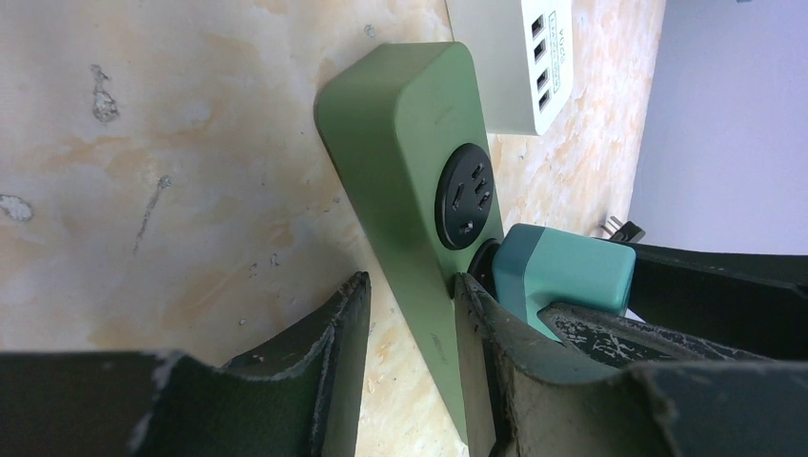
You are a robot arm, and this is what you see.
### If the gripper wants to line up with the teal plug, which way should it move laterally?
right

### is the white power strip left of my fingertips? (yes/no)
no

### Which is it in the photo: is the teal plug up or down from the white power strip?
down

